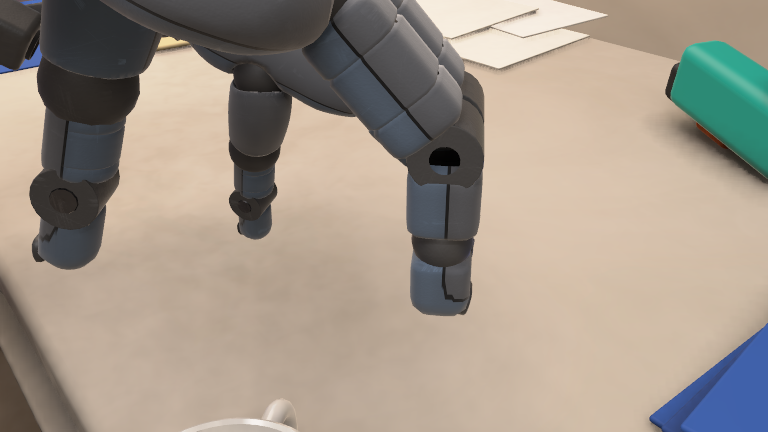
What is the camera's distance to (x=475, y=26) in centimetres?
116.2

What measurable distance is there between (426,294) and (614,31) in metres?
1.625

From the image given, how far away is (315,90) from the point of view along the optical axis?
28.6 cm

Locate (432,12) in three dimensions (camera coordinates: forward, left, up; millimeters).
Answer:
(1241, -84, 352)

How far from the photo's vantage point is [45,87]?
167mm

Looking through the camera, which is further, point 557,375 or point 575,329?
point 575,329

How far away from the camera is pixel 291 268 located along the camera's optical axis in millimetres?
600

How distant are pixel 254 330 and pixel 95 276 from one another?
0.163 metres

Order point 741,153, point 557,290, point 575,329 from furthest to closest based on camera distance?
point 741,153 > point 557,290 > point 575,329

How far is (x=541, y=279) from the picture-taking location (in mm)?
576

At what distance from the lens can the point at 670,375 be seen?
1.569 feet

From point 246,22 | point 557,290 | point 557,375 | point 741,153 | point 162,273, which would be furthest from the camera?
point 741,153

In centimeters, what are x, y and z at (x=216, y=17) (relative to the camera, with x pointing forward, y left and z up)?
(11.8, 2.7, 3.3)

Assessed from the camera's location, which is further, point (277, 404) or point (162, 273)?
point (162, 273)

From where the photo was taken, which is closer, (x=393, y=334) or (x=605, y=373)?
(x=605, y=373)

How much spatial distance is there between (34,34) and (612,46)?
0.975 meters

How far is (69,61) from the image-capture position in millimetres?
162

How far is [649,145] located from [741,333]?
31.7 cm

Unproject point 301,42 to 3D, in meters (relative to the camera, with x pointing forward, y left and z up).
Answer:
(0.131, 0.015, 0.032)

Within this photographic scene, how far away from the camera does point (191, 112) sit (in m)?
0.907

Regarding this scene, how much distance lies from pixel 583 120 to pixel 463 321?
40.8 cm

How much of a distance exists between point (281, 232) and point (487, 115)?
0.338 m

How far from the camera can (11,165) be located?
31.07 inches
